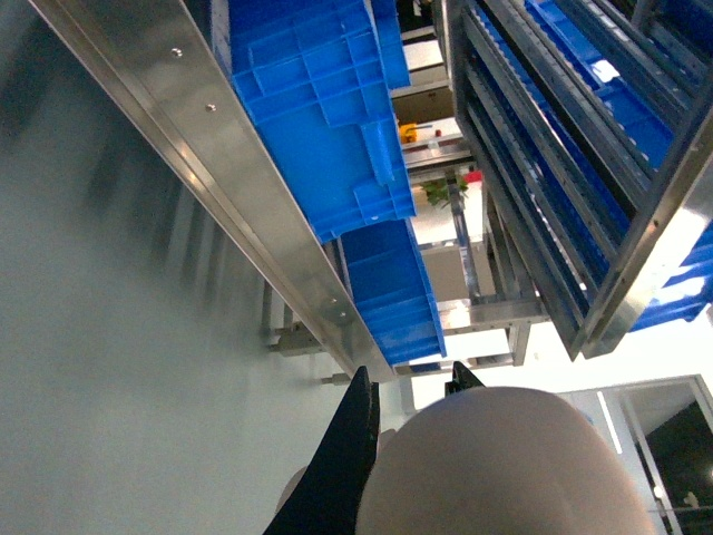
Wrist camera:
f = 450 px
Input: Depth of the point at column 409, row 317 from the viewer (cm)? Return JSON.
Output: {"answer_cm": 91.6}
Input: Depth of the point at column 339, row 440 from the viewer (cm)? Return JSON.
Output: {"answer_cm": 8.7}
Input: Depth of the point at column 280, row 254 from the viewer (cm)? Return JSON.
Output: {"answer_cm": 58.9}
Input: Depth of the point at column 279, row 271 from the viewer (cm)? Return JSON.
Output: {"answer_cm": 62.1}
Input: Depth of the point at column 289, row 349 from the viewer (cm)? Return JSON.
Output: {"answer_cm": 135.1}
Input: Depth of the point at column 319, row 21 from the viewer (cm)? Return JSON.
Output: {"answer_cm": 48.3}
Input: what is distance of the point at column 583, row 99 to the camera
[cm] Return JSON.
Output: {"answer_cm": 78.0}
